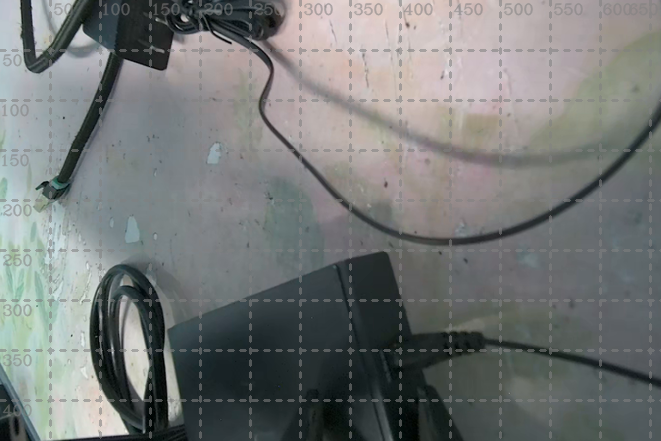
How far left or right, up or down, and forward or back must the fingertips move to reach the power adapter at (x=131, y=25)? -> 117 mm left; 93 mm up; 130 mm forward.
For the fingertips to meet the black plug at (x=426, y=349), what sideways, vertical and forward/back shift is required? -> 17 mm right; 19 mm up; 2 mm forward.
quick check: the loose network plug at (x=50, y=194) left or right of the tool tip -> Left.
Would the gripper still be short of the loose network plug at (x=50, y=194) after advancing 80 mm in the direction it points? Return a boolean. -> True
